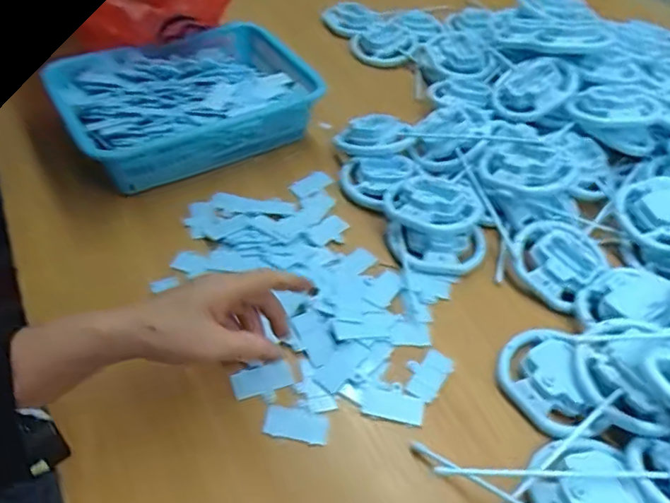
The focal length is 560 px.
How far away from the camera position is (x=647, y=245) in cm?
59.4

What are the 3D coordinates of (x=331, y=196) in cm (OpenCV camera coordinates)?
(-0.4, -6.4, 65.3)

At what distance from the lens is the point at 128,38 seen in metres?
0.669

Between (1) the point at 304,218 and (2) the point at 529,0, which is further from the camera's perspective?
(2) the point at 529,0

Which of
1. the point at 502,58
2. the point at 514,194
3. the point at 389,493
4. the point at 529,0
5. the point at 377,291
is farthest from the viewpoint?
the point at 529,0

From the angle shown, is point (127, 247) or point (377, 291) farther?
point (127, 247)

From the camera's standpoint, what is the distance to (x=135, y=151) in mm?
594

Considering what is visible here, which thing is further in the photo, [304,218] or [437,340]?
[304,218]

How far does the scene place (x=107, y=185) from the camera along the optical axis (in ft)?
1.980

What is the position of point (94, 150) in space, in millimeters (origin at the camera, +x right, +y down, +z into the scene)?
(-245, -102, 567)

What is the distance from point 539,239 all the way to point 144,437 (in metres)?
0.427

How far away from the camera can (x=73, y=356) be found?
1.261ft

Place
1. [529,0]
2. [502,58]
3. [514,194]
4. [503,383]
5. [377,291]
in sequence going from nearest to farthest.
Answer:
[503,383] < [377,291] < [514,194] < [502,58] < [529,0]

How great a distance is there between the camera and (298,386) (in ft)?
1.591

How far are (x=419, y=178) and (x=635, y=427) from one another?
32.5 centimetres

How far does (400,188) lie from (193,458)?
36.1 centimetres

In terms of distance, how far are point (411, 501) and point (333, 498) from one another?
61 mm

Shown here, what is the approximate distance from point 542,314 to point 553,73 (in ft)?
1.108

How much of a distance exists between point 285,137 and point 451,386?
35.8 cm

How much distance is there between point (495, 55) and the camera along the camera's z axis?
84.8cm

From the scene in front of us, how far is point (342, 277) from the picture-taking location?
0.568 metres

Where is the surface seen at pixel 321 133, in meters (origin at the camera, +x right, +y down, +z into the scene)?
(-0.017, -0.149, 0.706)

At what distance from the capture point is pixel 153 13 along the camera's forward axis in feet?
2.127
